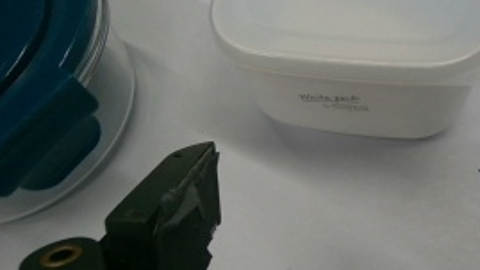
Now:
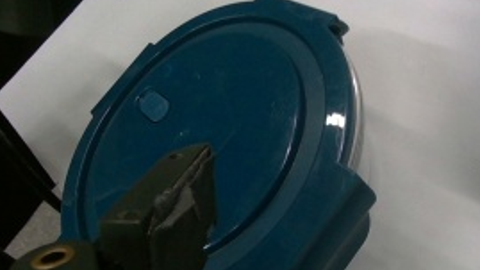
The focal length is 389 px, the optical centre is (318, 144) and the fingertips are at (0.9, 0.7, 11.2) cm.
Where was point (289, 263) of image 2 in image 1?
out of view
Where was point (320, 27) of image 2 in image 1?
out of view
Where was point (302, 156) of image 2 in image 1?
[34, 62]
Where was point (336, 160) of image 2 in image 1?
[58, 64]
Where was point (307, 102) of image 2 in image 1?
[50, 23]
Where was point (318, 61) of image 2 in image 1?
out of view
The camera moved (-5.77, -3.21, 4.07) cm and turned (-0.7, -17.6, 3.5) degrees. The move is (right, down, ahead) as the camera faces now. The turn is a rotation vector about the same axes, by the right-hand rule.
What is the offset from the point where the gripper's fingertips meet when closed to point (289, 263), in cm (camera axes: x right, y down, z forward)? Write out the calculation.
Same point in image 1: out of view, so can't triangulate
Depth by eye ~ 12.1 cm
Right of the camera = (x - centre x) * depth / focal length = (289 - 318) * 12.1 / 389 = -0.9 cm
Down from the camera = (y - centre y) * depth / focal length = (263 - 144) * 12.1 / 389 = 3.7 cm
Offset = (right, down, depth) - fingertips = (-0.9, 3.7, 12.1) - (0.9, 0.7, 11.2) = (-1.8, 3.0, 0.9) cm
Is that point where the fingertips would close? no
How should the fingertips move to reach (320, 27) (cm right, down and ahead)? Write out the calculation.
Same point in image 1: out of view, so can't triangulate
Depth by eye ~ 16.0 cm
Right of the camera = (x - centre x) * depth / focal length = (320 - 318) * 16.0 / 389 = 0.1 cm
Down from the camera = (y - centre y) * depth / focal length = (27 - 144) * 16.0 / 389 = -4.8 cm
Offset = (right, down, depth) - fingertips = (0.1, -4.8, 16.0) - (0.9, 0.7, 11.2) = (-0.8, -5.5, 4.8) cm
Is that point where the fingertips would close? no
